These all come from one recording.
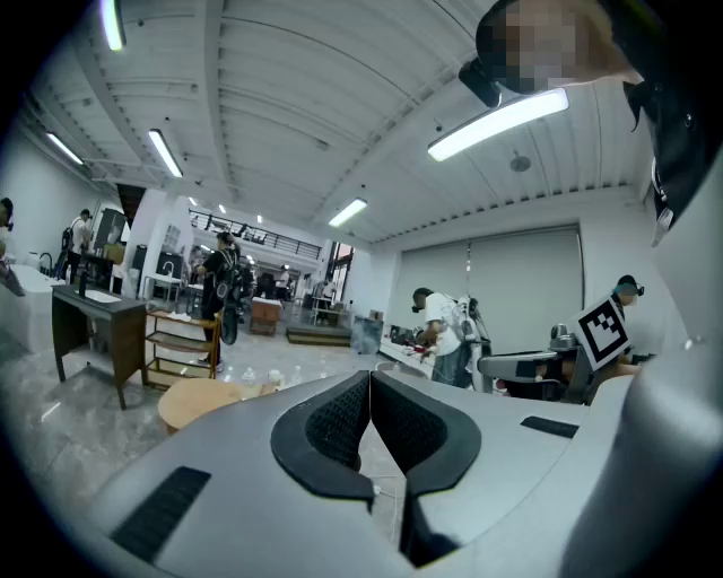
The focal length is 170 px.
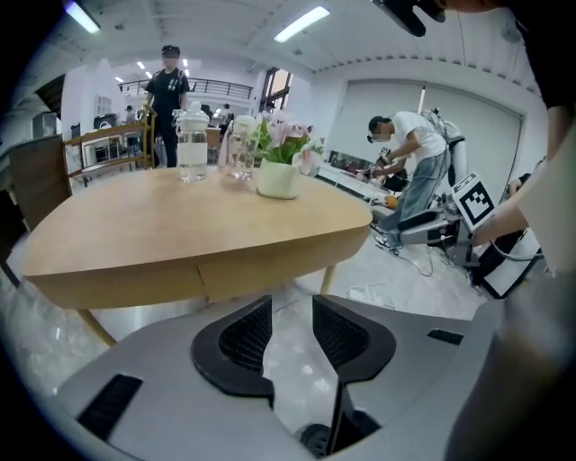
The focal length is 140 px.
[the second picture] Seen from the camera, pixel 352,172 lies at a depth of 9 ft.
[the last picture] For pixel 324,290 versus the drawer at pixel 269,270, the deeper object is pixel 324,290.
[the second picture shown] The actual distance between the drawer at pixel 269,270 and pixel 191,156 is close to 1 ft.
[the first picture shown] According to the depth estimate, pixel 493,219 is 7 ft from the camera.
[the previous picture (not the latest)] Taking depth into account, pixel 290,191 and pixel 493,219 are 11 ft apart.
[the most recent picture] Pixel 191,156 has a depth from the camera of 1 ft.
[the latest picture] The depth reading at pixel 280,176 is 1 ft.
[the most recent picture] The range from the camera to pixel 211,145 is 7 ft.
